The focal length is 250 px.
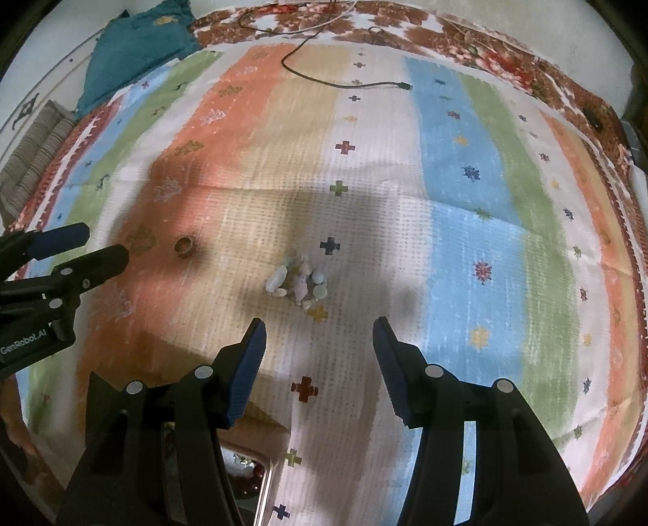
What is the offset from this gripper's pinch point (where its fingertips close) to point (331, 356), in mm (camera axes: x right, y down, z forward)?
(5, 30, 42)

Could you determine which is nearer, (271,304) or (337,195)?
(271,304)

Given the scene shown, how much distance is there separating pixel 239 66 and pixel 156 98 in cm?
17.3

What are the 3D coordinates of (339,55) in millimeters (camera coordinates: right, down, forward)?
(30, -382, 335)

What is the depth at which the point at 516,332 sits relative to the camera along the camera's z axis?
0.17m

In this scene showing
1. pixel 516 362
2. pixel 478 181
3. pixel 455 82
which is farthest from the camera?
pixel 455 82

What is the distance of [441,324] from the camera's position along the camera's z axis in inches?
6.94

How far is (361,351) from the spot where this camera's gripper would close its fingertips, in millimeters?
57

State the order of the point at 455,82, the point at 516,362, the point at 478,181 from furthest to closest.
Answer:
the point at 455,82, the point at 478,181, the point at 516,362

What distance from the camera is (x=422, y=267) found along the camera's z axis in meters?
0.19

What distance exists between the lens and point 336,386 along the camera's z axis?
16.3cm

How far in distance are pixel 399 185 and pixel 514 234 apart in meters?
0.14

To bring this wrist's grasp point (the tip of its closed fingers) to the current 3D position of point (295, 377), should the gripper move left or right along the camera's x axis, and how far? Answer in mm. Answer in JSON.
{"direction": "left", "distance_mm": 21}

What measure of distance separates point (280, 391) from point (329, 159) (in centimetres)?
21.4

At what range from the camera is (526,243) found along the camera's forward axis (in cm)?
19.9

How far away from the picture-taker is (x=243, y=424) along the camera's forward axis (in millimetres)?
137

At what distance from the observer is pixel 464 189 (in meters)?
0.22

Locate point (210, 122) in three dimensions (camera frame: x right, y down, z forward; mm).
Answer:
(-150, -190, 269)

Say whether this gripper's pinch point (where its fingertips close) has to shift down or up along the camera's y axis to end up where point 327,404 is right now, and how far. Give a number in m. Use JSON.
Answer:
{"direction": "down", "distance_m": 0.063}

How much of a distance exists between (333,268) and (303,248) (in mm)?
30

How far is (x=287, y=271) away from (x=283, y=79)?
1.015 ft

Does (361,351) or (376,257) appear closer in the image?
(361,351)

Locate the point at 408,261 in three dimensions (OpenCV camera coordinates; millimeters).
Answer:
(70, -3, 195)

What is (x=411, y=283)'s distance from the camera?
0.618 feet

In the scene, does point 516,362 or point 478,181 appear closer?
point 516,362

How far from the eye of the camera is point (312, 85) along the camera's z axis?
0.29m
